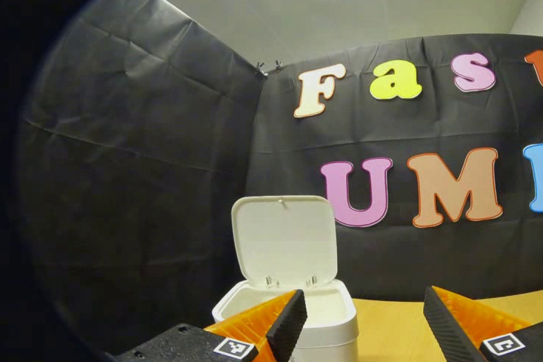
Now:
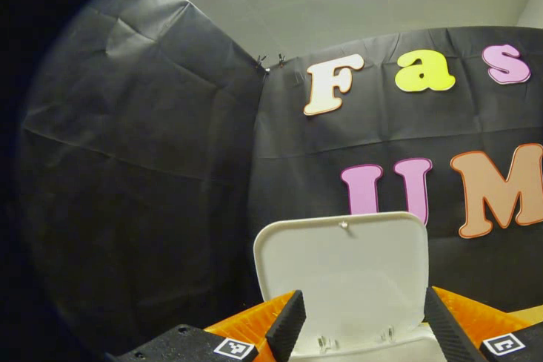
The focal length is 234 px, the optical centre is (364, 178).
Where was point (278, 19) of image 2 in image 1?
[281, 21]
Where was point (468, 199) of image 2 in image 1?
[421, 194]
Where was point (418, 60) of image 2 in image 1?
[391, 70]
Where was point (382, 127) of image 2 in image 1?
[355, 130]
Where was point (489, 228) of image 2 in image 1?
[440, 221]
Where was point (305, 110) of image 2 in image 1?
[295, 113]
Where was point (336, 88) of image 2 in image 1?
[321, 95]
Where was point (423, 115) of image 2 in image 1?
[390, 120]
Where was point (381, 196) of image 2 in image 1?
[350, 188]
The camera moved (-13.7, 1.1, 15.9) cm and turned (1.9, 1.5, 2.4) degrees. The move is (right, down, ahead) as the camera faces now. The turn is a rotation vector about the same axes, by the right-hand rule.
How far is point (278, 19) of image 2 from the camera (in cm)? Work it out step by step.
Same point in image 1: (281, 21)
Lens distortion: too large to triangulate
Depth by eye ≈ 154.0 cm
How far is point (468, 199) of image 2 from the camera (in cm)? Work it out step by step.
Same point in image 1: (421, 194)
Lens distortion: too large to triangulate
Depth by eye ≈ 70.4 cm
